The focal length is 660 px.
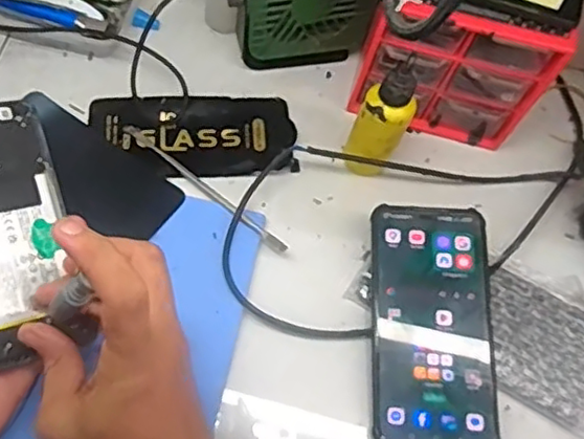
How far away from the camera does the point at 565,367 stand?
46.8 cm

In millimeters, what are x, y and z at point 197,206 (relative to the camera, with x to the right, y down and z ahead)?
(-72, -10, 486)

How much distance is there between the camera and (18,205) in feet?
1.285

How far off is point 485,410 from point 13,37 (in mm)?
461

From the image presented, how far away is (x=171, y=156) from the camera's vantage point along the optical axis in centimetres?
51.3

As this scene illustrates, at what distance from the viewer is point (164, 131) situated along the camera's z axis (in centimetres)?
51.9

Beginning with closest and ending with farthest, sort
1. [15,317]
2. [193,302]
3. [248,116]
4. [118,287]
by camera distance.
[118,287], [15,317], [193,302], [248,116]

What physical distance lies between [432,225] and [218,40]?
0.778 feet

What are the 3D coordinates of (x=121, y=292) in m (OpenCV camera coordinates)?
(-0.078, 0.033, 0.292)

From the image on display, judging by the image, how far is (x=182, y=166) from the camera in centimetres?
51.1

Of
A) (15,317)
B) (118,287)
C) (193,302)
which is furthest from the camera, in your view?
(193,302)

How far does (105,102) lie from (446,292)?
0.296 m

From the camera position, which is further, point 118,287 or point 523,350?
point 523,350

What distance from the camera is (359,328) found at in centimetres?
47.0

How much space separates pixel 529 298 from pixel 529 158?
12.6cm

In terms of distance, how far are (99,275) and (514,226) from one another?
330 mm

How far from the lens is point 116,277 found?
291 mm

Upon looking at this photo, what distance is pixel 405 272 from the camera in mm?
472

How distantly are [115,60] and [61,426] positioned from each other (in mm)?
323

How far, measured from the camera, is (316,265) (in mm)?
489

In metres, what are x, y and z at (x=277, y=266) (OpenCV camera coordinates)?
(-0.013, 0.034, 0.480)

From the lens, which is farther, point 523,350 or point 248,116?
point 248,116

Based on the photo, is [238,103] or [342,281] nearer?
[342,281]
